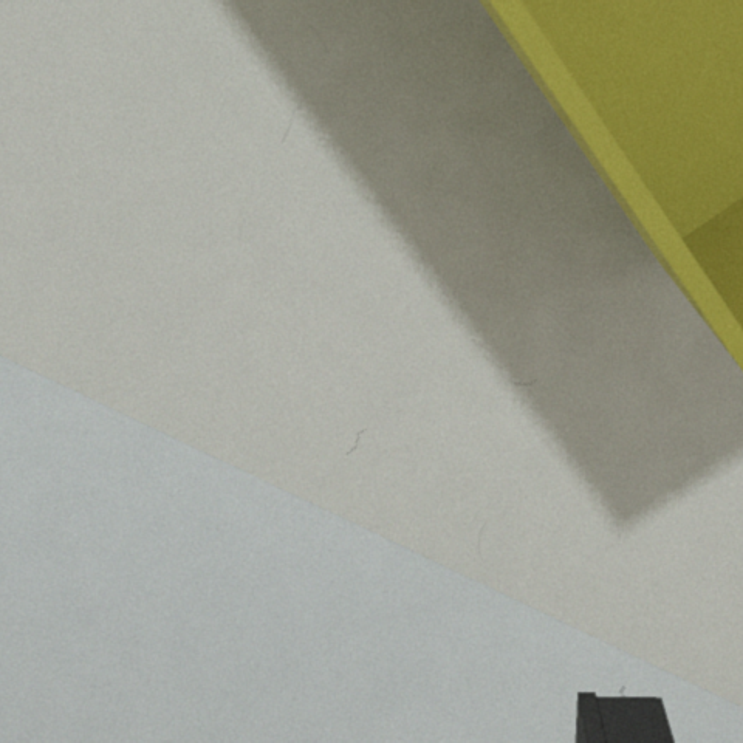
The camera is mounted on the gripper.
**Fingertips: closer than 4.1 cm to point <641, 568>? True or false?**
False

